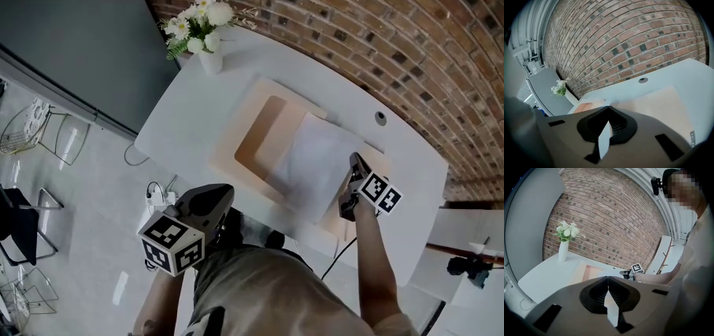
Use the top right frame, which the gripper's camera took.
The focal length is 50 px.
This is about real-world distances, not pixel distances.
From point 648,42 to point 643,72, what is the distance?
20.9cm

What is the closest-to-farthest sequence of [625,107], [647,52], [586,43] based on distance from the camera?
[625,107] < [647,52] < [586,43]

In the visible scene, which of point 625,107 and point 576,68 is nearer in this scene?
point 625,107

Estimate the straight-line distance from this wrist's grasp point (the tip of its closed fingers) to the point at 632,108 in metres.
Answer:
0.128

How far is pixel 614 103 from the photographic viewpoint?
10.01 inches

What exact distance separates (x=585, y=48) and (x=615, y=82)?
40.7 cm

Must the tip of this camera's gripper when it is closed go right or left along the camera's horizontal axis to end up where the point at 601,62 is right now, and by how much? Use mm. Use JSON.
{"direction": "left", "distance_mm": 58}

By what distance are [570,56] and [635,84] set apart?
0.699m

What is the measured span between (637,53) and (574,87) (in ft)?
3.260

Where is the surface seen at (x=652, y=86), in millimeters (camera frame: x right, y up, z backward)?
(211, -18, -201)

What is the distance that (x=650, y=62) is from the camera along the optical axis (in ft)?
0.898

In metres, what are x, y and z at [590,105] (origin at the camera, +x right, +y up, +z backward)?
(-0.131, -0.163, -0.331)

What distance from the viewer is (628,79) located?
381mm

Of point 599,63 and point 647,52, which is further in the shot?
point 599,63

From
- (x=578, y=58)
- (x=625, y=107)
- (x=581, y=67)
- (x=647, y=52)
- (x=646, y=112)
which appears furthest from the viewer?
(x=581, y=67)

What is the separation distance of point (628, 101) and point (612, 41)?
0.381 meters

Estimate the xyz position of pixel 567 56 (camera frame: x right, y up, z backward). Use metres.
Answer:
(-0.522, 0.325, -0.464)

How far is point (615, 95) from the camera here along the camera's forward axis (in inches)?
11.96

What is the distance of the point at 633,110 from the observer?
16.3 cm

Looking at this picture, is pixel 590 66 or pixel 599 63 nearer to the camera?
pixel 599 63

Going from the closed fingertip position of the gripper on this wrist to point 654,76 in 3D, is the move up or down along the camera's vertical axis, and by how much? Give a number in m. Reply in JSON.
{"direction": "up", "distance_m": 0.088}

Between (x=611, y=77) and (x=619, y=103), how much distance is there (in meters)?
0.253

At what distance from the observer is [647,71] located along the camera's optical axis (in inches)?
12.31

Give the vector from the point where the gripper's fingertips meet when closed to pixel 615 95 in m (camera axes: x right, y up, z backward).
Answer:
(0.047, -0.026, -0.206)

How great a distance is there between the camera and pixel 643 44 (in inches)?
9.20

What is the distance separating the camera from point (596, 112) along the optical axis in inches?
3.02

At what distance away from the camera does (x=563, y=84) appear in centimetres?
36.7
